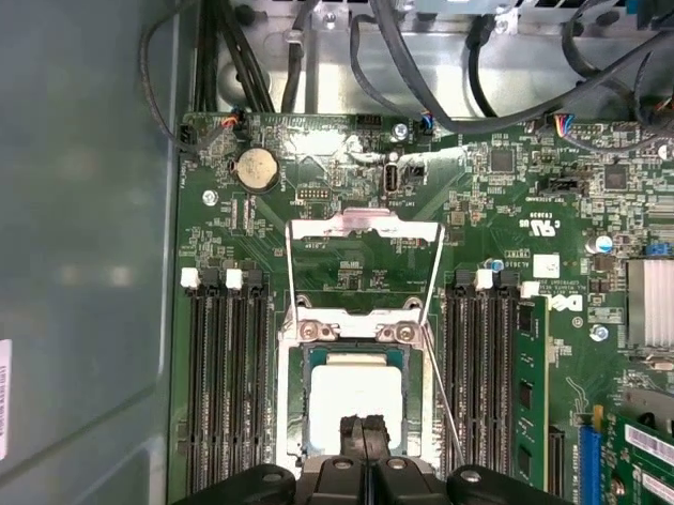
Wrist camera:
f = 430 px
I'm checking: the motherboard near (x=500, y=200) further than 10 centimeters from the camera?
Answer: yes
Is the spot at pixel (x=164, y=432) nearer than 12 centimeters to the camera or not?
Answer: no
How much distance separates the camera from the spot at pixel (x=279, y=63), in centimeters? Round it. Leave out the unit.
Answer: 23
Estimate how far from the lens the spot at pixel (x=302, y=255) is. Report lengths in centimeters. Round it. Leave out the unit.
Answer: 21
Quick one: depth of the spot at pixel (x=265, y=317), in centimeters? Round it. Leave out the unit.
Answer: 21
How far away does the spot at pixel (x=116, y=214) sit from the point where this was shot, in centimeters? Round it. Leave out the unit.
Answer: 16
